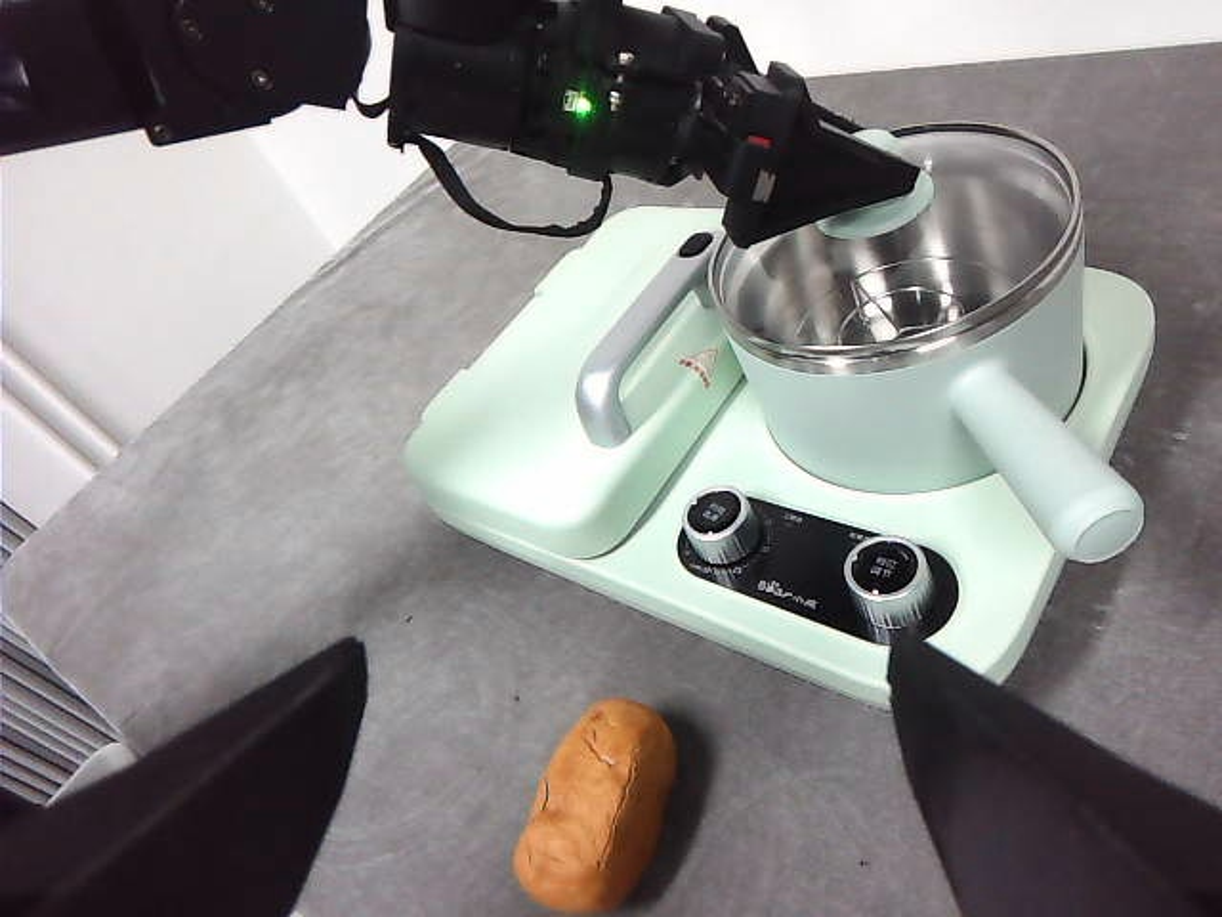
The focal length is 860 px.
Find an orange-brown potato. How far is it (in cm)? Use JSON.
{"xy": [598, 803], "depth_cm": 36.6}
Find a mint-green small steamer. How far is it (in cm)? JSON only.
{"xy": [898, 402], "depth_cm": 35.4}
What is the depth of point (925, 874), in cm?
34.2
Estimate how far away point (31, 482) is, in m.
1.31
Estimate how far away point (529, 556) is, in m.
0.48
